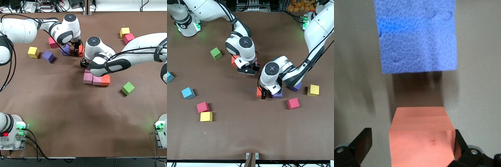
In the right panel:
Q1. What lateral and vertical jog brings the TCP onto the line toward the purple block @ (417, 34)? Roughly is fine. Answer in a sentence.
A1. I'd say 1cm to the right and 11cm up.

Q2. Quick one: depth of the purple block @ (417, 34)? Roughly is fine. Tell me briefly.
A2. Around 10cm.

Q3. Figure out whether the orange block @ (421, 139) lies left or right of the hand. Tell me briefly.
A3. right

